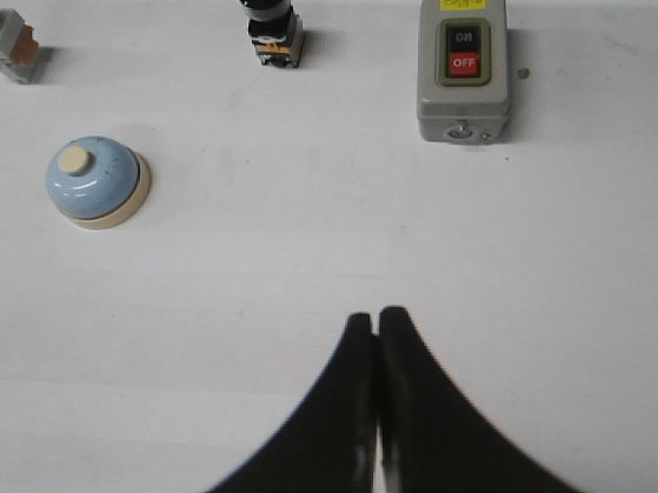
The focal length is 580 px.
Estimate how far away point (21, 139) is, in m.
0.433
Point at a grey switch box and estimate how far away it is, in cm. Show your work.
Pixel: (464, 93)
Endpoints: (419, 64), (507, 64)
Size in pixels = 507 - 419 = 88 px
Actual size ≈ 5.6 cm
Distance = focal length × actual size / size in pixels = 580 × 5.6 / 88 = 36.9 cm
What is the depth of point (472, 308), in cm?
35.7
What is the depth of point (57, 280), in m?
0.383
